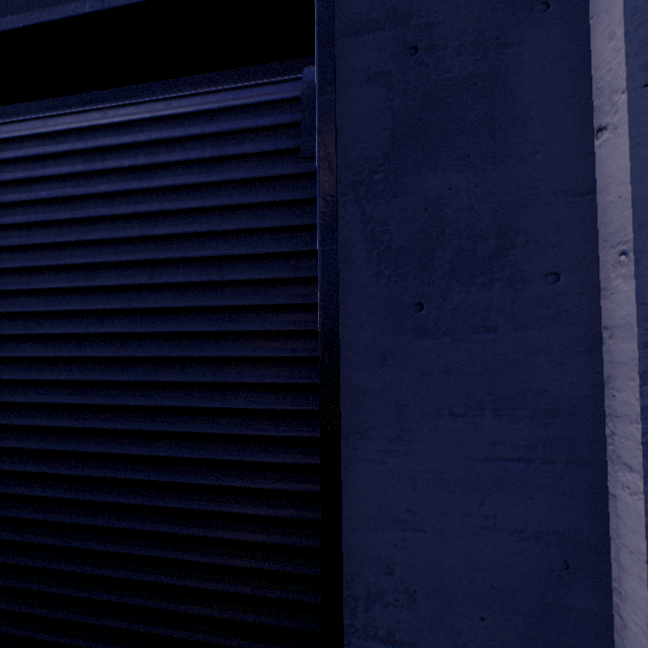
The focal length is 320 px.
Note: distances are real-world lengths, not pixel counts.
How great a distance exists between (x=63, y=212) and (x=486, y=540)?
2725 millimetres

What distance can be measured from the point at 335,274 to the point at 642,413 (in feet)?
3.59

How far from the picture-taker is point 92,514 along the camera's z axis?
6.05 feet

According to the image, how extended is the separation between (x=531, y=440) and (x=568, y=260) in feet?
2.24

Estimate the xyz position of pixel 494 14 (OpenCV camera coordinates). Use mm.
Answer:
(670, -1214, 1271)

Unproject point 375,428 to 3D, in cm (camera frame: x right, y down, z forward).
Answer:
(21, 42, 130)

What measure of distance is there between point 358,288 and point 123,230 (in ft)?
4.78

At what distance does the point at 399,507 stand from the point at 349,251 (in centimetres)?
105

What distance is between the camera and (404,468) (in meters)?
1.28

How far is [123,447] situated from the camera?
5.98ft

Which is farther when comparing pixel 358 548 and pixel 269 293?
pixel 269 293

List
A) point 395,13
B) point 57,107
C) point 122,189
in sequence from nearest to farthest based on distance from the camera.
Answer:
point 395,13
point 122,189
point 57,107

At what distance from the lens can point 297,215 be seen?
169 centimetres

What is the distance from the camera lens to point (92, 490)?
185 cm

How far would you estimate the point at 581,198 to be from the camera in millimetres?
1200

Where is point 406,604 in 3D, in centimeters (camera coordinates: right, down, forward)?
(32, 110, 126)

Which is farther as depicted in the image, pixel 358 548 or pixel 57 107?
pixel 57 107

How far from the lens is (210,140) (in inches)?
70.2

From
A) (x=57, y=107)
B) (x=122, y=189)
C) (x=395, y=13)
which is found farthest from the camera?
(x=57, y=107)

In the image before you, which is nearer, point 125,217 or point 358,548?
point 358,548

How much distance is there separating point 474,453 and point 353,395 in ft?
1.65

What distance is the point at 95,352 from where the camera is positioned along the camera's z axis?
1.87 metres

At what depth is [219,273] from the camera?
1752mm
